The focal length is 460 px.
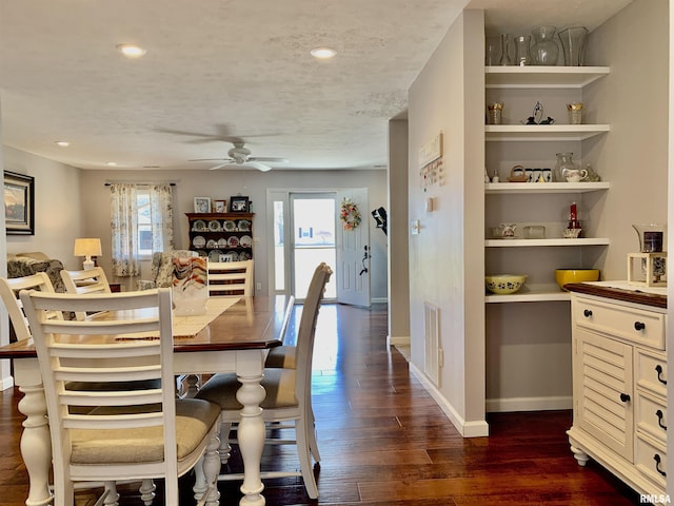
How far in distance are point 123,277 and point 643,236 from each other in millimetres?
7421

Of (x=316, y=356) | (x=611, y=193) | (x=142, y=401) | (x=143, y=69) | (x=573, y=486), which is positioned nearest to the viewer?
(x=142, y=401)

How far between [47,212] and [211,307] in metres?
5.29

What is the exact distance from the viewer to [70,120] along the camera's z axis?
452 centimetres

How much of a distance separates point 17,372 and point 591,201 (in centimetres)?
306

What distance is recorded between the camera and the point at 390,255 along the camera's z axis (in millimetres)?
4832

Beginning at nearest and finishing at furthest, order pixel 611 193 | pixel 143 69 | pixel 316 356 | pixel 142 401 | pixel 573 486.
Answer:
pixel 142 401 < pixel 573 486 < pixel 611 193 < pixel 143 69 < pixel 316 356

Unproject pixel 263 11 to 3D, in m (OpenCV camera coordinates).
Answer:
(-0.39, -1.30, 2.48)

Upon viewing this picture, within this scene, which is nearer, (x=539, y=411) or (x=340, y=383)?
(x=539, y=411)

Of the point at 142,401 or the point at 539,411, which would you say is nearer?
the point at 142,401

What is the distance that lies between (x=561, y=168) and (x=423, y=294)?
1.31 meters

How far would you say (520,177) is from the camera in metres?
2.77

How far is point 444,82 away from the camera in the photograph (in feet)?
9.48

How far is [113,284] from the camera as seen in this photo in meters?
7.43

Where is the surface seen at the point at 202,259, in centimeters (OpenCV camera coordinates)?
(-67, 3, 229)

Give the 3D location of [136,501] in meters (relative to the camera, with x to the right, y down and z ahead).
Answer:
(-0.88, 1.09, 2.03)

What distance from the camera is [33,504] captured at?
1.61 metres

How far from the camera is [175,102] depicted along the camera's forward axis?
4008mm

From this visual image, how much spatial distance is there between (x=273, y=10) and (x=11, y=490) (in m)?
2.68

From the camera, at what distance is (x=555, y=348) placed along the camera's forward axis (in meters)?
2.98

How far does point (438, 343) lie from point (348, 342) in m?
2.11

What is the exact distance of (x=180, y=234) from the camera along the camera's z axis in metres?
7.82

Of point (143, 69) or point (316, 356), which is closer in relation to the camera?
point (143, 69)
